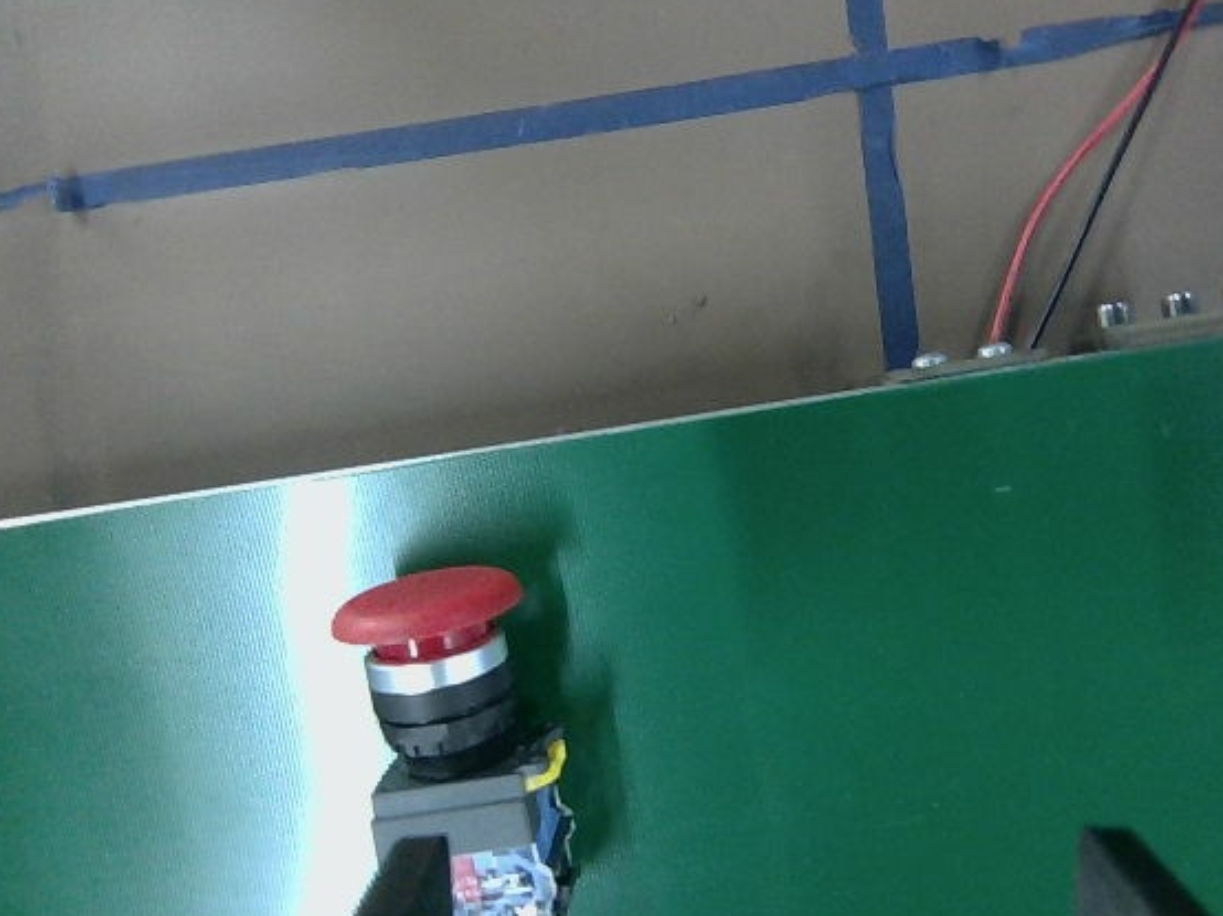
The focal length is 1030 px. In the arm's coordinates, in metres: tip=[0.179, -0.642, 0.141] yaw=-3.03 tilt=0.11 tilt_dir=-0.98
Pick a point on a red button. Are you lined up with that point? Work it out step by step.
Red button: at (424, 616)
Going straight down, the gripper lands at: (753, 738)
Gap right in the image ≈ -0.066 m
Gap up in the image ≈ 0.032 m
Image right, in the arm's axes = (cos(yaw), sin(yaw)) = (cos(-3.03), sin(-3.03)) = (-0.994, -0.111)
Image up, in the arm's axes = (-sin(yaw), cos(yaw)) = (0.111, -0.994)
Move = gap right × image right + gap up × image up = -0.066 × (-0.994, -0.111) + 0.032 × (0.111, -0.994) = (0.069, -0.024) m
Goal = tip + move = (0.179, -0.642) + (0.069, -0.024) = (0.248, -0.666) m
Length of the move = √(0.069² + (-0.024)²) = 0.073 m
Lined up (within 0.02 m)? 0.073 ≥ 0.02, so no
